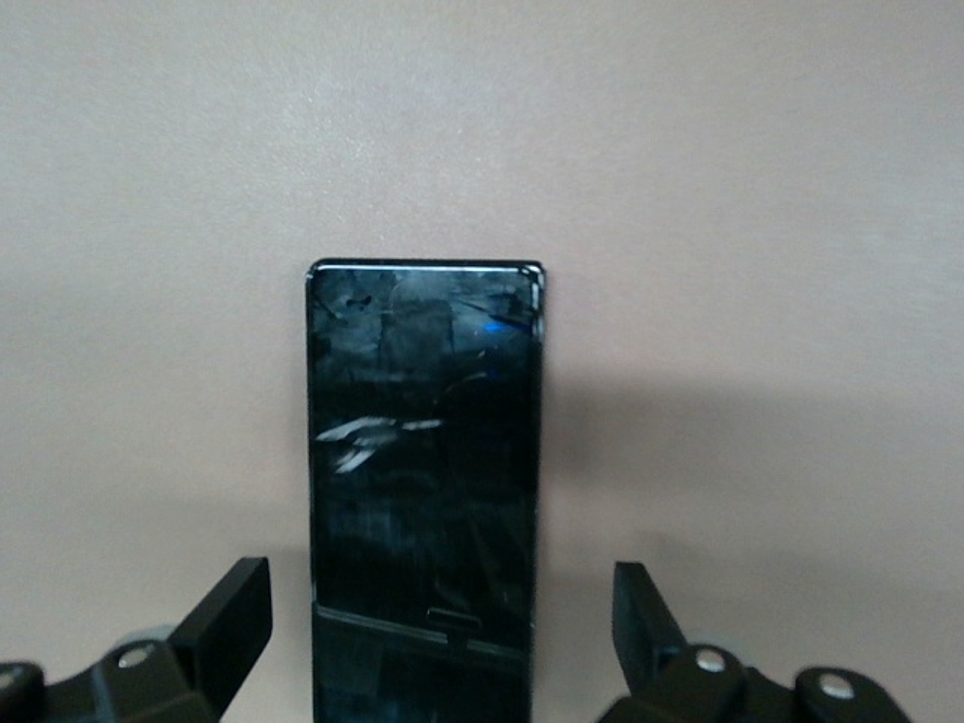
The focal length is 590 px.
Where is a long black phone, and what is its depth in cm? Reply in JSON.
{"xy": [425, 452], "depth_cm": 18.0}
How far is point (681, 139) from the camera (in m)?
0.174
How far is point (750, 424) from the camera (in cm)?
18.5
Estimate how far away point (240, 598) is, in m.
0.131
